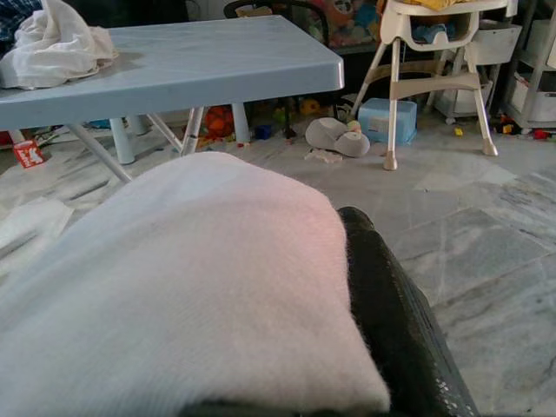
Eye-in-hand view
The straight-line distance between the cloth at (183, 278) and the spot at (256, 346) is 2 centimetres.
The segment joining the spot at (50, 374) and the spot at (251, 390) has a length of 4 centimetres.
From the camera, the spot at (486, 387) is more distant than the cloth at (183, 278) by 79 centimetres.
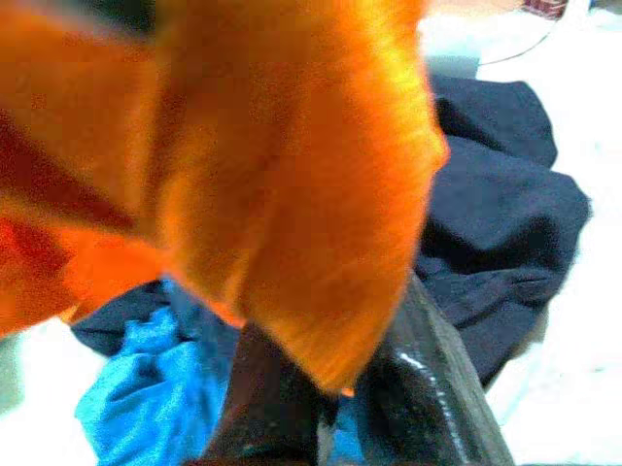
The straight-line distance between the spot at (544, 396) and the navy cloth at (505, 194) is 11 centimetres.
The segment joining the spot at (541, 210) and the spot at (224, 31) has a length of 20 centimetres.
